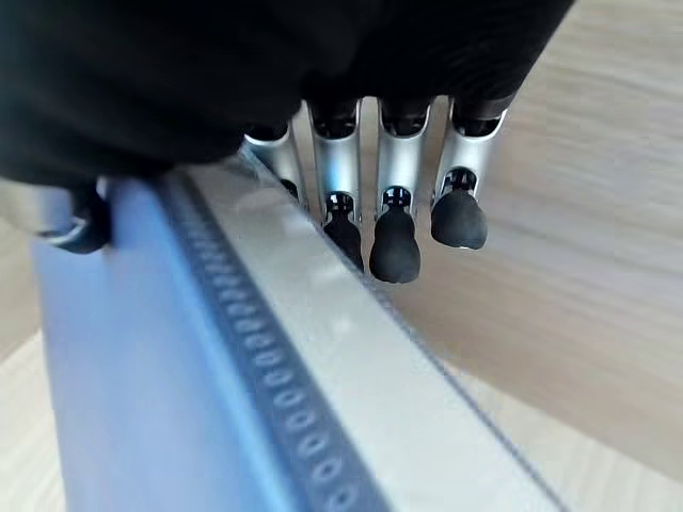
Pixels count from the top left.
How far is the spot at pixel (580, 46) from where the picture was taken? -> Roughly 10.6 centimetres.
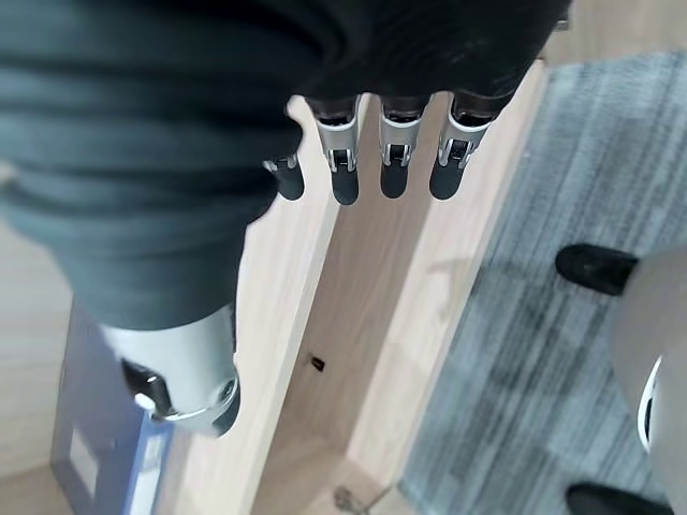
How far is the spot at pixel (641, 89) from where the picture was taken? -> Roughly 50.2 centimetres.
